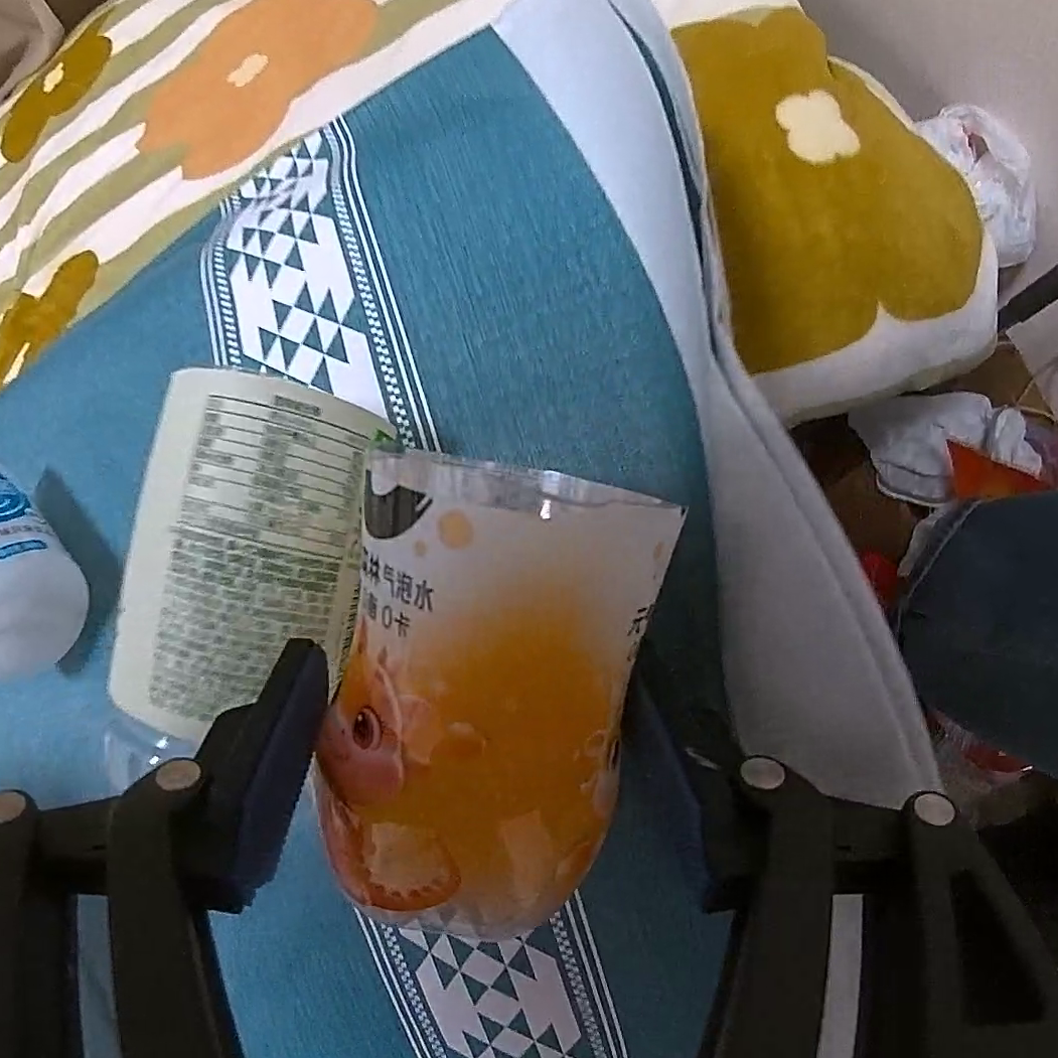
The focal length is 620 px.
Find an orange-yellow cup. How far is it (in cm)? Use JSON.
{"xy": [509, 590], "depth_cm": 8.4}
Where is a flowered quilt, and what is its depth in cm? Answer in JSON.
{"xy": [302, 3], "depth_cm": 50.5}
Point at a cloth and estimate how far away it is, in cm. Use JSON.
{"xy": [492, 227], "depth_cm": 18.4}
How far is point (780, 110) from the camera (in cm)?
25.6
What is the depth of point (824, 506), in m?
0.089
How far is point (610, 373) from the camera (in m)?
0.164
